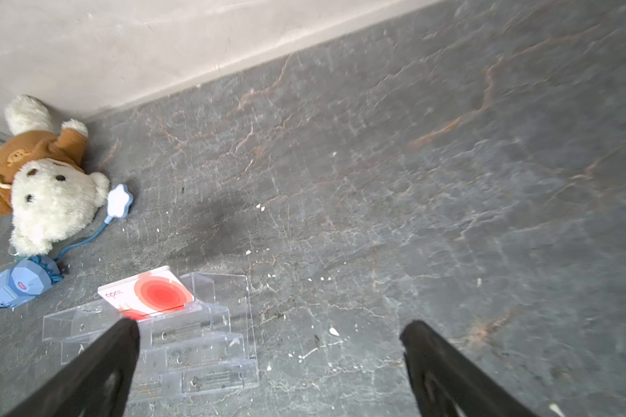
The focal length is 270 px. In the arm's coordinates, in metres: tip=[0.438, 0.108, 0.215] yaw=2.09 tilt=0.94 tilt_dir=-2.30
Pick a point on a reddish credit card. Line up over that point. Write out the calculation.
Reddish credit card: at (150, 293)
Spot straight below the gripper: (351, 311)
Offset right in the image ≈ -0.161 m
Offset up in the image ≈ 0.016 m
Image right, in the arm's axes = (cos(yaw), sin(yaw)) = (cos(2.09), sin(2.09)) = (-0.496, 0.868)
Image up, in the arm's axes = (-sin(yaw), cos(yaw)) = (-0.868, -0.496)
Move = offset right × image right + offset up × image up = -0.161 × (-0.496, 0.868) + 0.016 × (-0.868, -0.496) = (0.066, -0.148) m
New position = tip + move = (0.438, 0.108) + (0.066, -0.148) = (0.504, -0.040) m
Distance to move = √(0.066² + (-0.148)²) = 0.162 m
Lined up before the move (within 0.02 m)? 0.162 ≥ 0.02, so no
